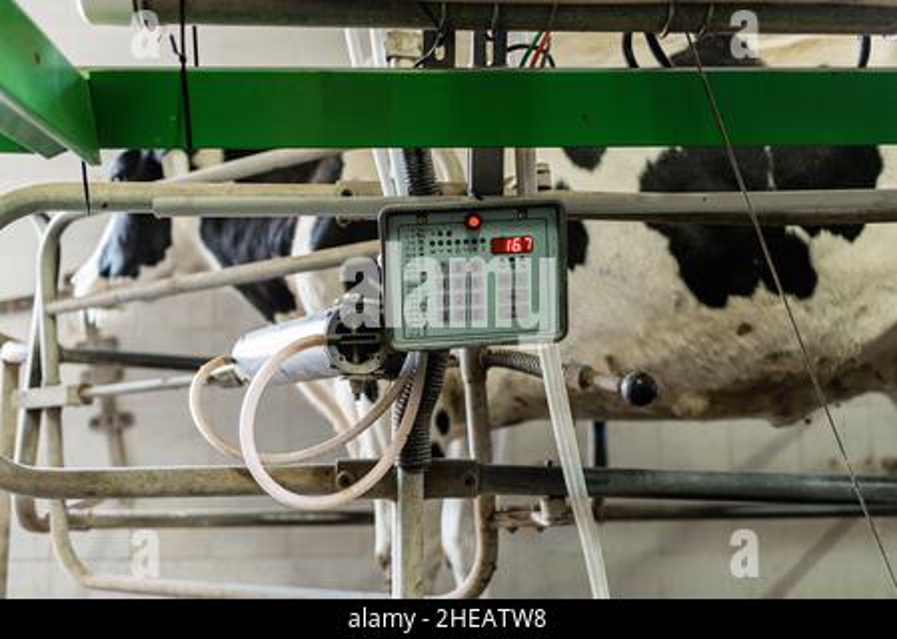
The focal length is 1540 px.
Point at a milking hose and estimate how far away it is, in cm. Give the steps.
Position in the image: (314, 450)
Opposite edges: (194, 422), (412, 428)
Apparent span = √((412 − 194)² + (428 − 422)²) = 218 px
Actual span ≈ 25.2 cm
Distance from the camera = focal length × actual span ÷ apparent span = 1540 × 25.2 ÷ 218 = 178.0 cm
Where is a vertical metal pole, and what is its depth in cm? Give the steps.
Position in the image: (406, 474)
Opposite edges: (406, 38), (410, 598)
Apparent span = √((410 − 406)² + (598 − 38)²) = 560 px
Actual span ≈ 69.3 cm
Distance from the camera = focal length × actual span ÷ apparent span = 1540 × 69.3 ÷ 560 = 190.6 cm
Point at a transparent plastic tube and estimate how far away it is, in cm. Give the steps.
Position in the image: (574, 468)
Opposite edges: (546, 346), (602, 598)
Apparent span = √((602 − 546)² + (598 − 346)²) = 258 px
Actual span ≈ 32.6 cm
Distance from the camera = focal length × actual span ÷ apparent span = 1540 × 32.6 ÷ 258 = 194.6 cm
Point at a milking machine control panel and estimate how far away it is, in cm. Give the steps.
Position in the image: (474, 274)
Opposite edges: (384, 282), (566, 268)
Apparent span = √((566 − 384)² + (282 − 268)²) = 183 px
Actual span ≈ 20.8 cm
Distance from the camera = focal length × actual span ÷ apparent span = 1540 × 20.8 ÷ 183 = 175.0 cm
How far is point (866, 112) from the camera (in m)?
1.77
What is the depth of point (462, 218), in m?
1.76
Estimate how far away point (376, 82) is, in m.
1.71
